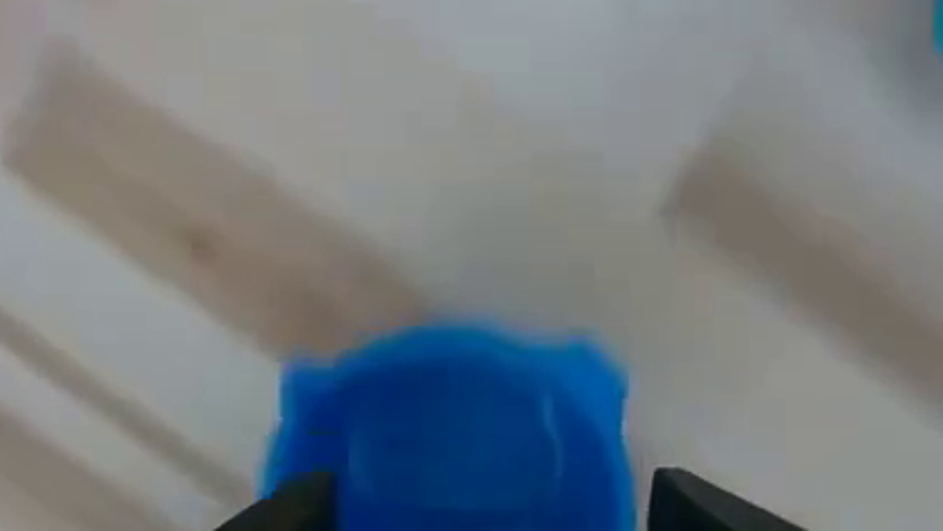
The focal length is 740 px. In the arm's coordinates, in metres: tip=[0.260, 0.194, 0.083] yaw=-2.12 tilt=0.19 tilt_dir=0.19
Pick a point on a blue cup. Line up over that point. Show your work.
Blue cup: pixel (458, 420)
Spot straight below the gripper: (515, 383)
Error right in the picture ≈ -0.014 m
Error up in the picture ≈ -0.010 m
Picture right, in the arm's axes = (cos(yaw), sin(yaw)) = (cos(-2.12), sin(-2.12)) = (-0.522, -0.853)
Picture up, in the arm's axes = (-sin(yaw), cos(yaw)) = (0.853, -0.522)
Move = error right × picture right + error up × picture up = -0.014 × (-0.522, -0.853) + (-0.010) × (0.853, -0.522) = (-0.001, 0.017) m
New position = tip + move = (0.260, 0.194) + (-0.001, 0.017) = (0.259, 0.211) m
Distance to move = √((-0.001)² + 0.017²) = 0.017 m
Already lined up (within 0.02 m)? 0.017 < 0.02, so yes
